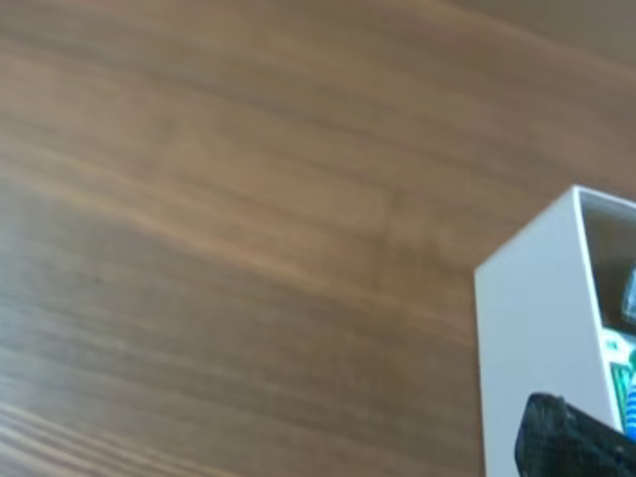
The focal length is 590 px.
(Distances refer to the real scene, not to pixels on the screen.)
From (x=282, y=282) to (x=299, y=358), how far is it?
0.161 ft

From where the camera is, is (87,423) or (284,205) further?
(284,205)

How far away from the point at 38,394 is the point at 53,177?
0.452 feet

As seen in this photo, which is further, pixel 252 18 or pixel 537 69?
pixel 537 69

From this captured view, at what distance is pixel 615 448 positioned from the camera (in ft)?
0.260

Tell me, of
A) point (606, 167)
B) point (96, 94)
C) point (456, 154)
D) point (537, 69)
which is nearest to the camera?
point (96, 94)

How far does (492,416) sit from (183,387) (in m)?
0.177

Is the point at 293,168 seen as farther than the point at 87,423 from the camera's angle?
Yes

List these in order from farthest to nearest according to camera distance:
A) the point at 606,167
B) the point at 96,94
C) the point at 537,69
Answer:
the point at 537,69 > the point at 606,167 > the point at 96,94

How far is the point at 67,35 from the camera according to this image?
41.9 centimetres

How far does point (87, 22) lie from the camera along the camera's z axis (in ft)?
1.420

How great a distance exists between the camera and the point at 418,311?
390mm

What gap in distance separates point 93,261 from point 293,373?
0.436 feet

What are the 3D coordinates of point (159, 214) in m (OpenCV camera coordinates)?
(-0.101, -0.015, 0.363)

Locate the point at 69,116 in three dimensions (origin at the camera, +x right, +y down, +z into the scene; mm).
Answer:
(-170, -83, 380)

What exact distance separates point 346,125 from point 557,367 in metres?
0.236

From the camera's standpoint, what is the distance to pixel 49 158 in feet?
1.173

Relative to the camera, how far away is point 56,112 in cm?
37.7

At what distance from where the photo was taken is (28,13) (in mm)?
417

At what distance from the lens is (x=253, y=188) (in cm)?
39.9

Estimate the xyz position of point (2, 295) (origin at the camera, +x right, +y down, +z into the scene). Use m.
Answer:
(-0.172, 0.032, 0.302)

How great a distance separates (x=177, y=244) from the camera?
14.01 inches

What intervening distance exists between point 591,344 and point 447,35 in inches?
14.78
